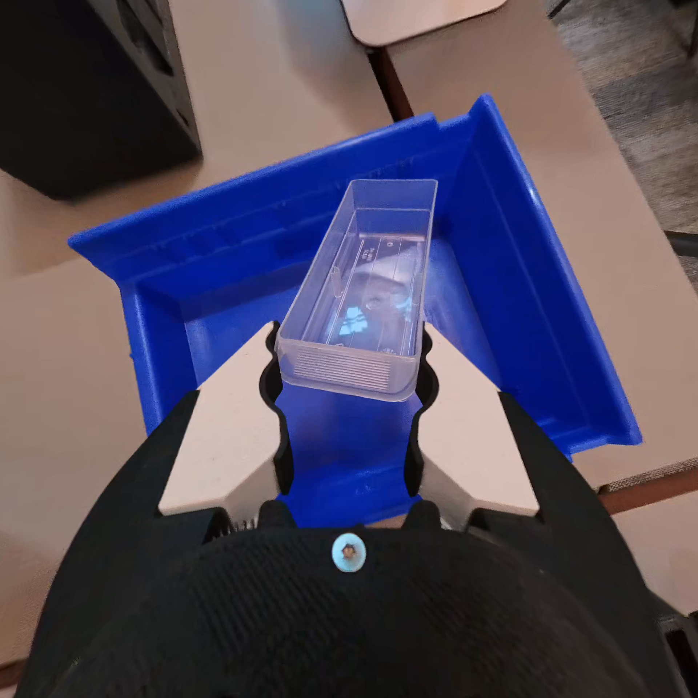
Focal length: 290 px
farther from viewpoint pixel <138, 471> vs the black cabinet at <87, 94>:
the black cabinet at <87, 94>
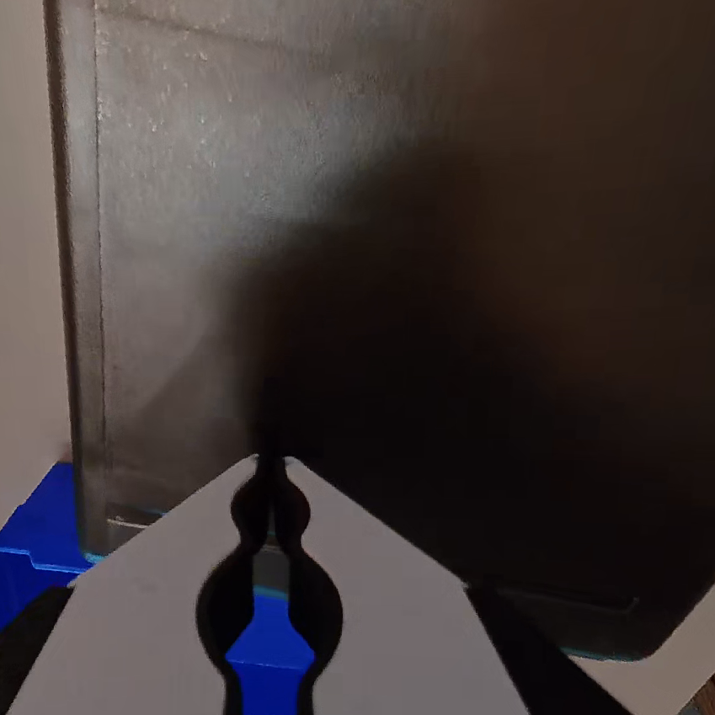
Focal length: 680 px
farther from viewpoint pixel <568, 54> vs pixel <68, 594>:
pixel <568, 54>
